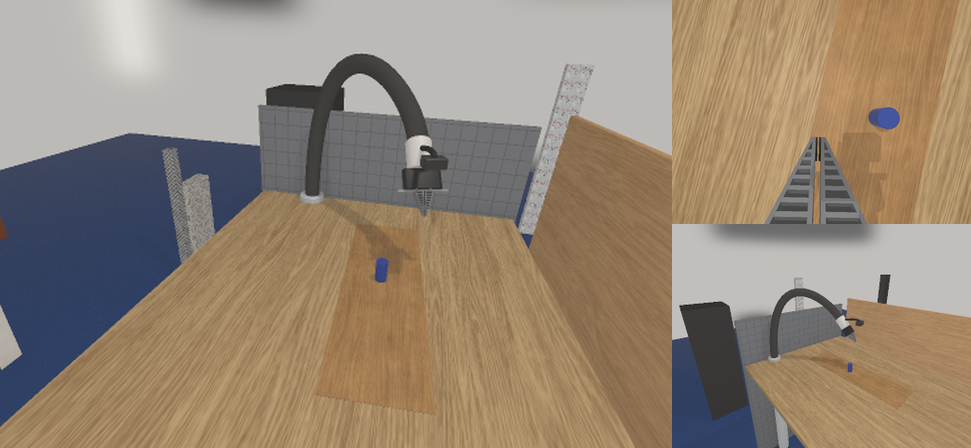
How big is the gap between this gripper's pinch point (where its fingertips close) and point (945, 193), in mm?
296

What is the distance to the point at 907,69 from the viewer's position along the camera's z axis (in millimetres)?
292

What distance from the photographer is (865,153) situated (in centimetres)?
29.3

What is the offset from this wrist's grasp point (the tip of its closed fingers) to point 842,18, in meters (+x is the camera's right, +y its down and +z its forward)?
(0.038, -0.185, 0.175)

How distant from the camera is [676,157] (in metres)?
0.305

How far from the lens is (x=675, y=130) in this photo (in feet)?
1.001

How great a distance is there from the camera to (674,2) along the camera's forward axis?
30.7 centimetres

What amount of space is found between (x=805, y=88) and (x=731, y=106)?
5.33 inches

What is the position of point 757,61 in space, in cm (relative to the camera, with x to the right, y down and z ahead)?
(-11.5, -9.0, 30.2)

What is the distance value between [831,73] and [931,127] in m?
0.194

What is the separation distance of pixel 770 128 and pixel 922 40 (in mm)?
304

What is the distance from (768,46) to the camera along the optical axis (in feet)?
0.988

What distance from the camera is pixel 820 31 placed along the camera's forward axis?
0.979 ft

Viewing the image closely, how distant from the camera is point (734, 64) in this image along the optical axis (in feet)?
0.993

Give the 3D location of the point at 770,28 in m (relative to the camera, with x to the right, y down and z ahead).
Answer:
(-0.090, -0.149, 0.301)

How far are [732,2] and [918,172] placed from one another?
17.45 inches

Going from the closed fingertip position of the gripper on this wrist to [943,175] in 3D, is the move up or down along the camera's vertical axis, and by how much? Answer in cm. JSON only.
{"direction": "down", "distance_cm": 8.7}

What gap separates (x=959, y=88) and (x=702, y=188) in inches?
18.96

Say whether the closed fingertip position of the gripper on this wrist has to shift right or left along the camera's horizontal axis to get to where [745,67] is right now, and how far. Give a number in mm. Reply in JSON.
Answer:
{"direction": "left", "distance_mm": 133}

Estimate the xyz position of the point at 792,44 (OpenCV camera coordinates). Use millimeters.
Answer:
(-51, -119, 300)

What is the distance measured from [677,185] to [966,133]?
514mm

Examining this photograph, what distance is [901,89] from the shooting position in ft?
0.959
